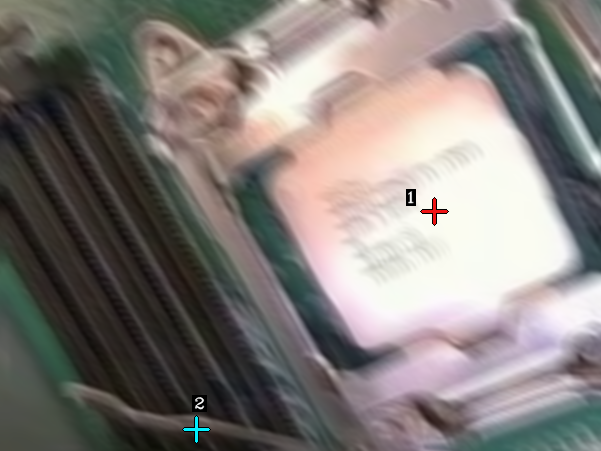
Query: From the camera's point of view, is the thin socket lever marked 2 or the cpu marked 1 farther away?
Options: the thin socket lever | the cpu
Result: the thin socket lever
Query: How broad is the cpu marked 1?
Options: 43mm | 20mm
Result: 43mm
